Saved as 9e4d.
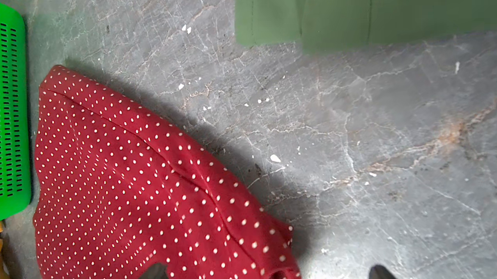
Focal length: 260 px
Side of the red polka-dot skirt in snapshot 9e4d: left.
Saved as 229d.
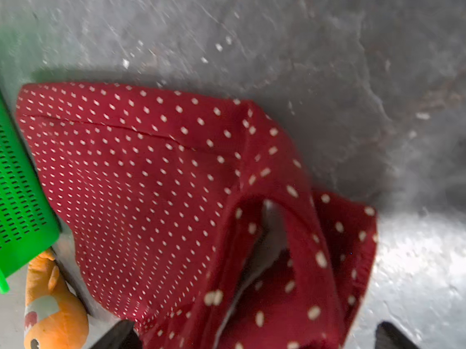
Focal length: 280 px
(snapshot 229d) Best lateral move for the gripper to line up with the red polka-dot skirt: left.
